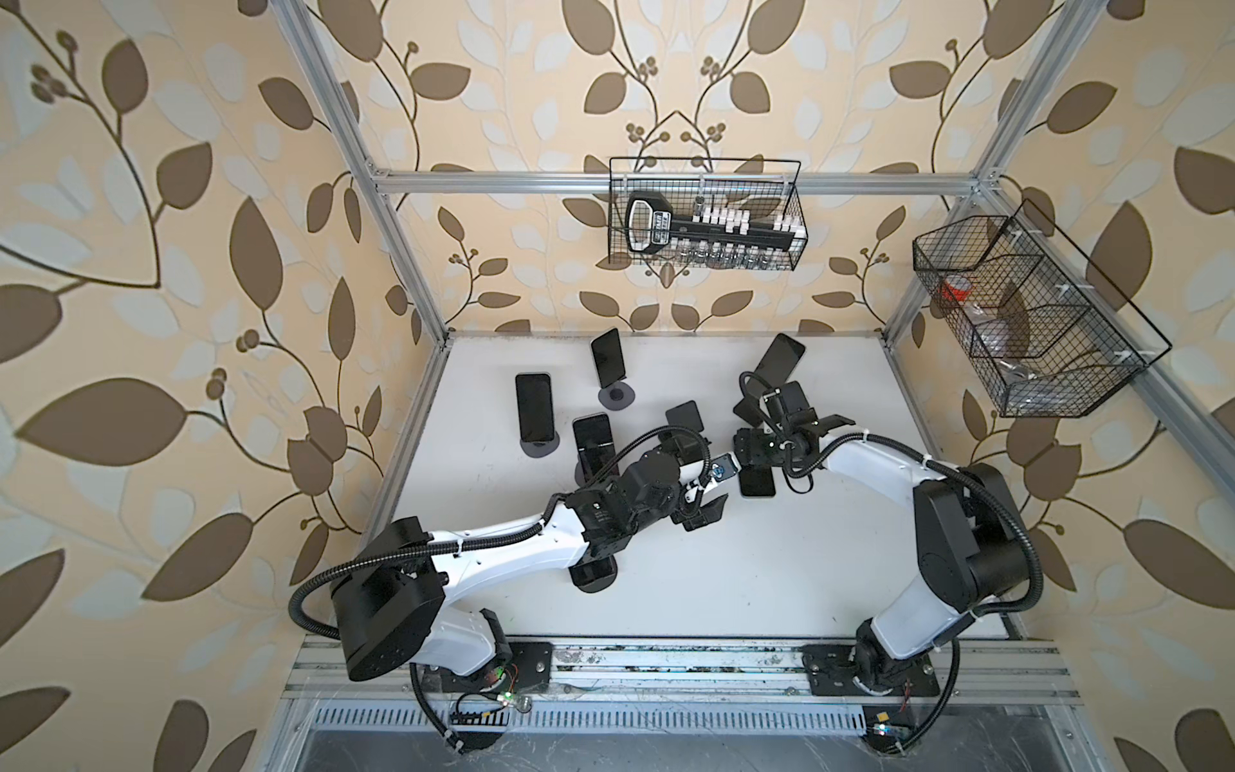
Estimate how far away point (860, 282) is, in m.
1.144
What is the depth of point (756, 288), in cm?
116.5
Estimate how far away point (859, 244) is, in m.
1.064
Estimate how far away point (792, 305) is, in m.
1.196
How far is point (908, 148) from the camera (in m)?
0.899
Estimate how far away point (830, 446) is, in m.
0.624
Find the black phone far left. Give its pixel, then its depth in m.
(535, 400), 0.953 m
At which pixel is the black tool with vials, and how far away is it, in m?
(651, 223), 0.857 m
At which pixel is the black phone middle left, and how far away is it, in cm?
(594, 439), 88.9 cm
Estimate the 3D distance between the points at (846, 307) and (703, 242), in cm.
51.0
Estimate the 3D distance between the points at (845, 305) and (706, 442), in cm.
55.1
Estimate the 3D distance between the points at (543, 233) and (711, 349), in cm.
50.2
